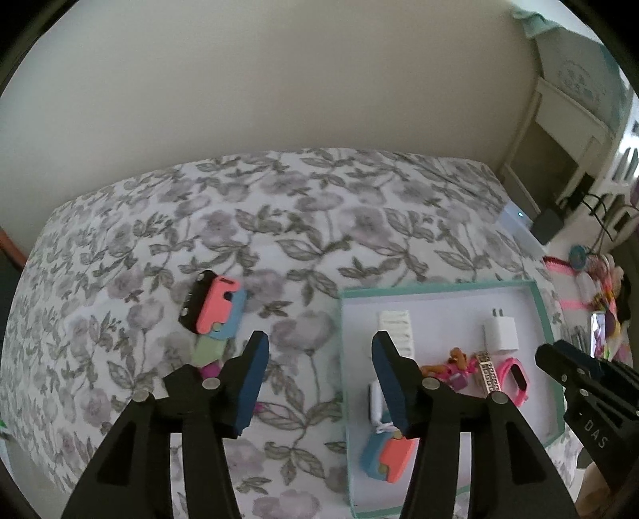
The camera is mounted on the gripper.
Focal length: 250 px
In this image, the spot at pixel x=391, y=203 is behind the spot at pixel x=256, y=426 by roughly 15.3 cm.
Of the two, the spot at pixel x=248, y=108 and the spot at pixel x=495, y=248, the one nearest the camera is the spot at pixel x=495, y=248.
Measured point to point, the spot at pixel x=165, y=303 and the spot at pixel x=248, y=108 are 37.9 cm apart.
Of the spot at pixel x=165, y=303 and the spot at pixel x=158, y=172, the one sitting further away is the spot at pixel x=158, y=172.
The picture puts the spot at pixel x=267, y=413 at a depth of 21.6 cm.
